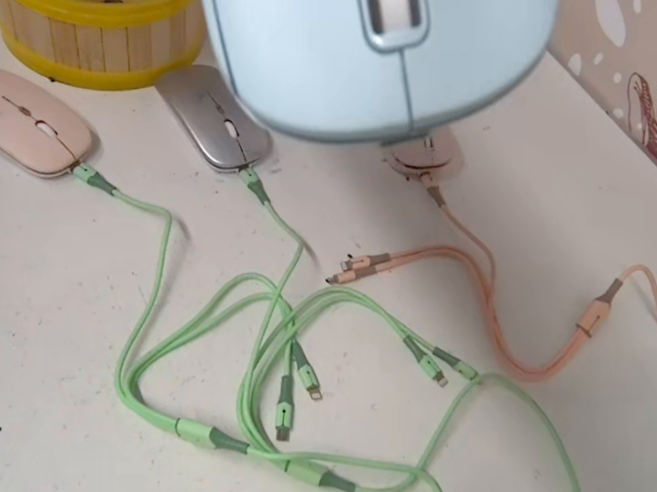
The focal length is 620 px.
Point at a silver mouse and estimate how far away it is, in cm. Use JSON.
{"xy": [213, 126], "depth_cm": 46.4}
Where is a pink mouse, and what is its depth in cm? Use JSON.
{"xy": [16, 126], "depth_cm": 43.1}
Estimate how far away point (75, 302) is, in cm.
38.3
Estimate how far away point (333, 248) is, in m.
0.453
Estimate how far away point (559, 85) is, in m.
0.637
